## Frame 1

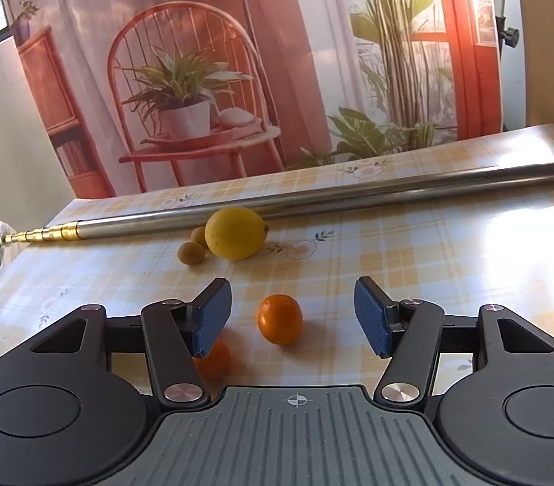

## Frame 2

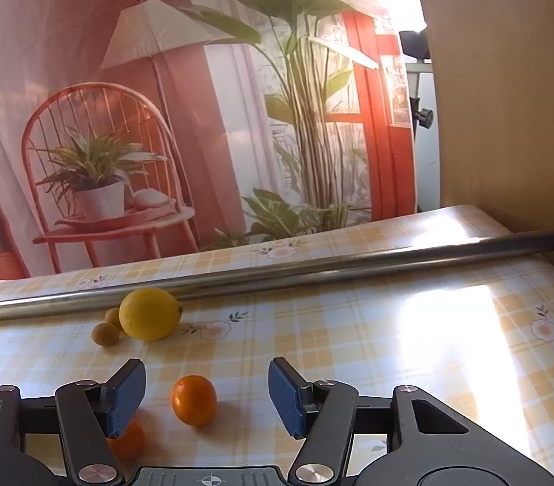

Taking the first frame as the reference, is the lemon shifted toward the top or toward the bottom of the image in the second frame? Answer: toward the bottom
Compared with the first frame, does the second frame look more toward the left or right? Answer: right
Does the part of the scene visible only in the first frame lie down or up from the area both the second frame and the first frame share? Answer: down
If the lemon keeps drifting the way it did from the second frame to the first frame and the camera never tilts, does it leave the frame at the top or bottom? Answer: top
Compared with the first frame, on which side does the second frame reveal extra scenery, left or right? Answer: right
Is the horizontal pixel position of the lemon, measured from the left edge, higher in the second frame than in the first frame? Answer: no
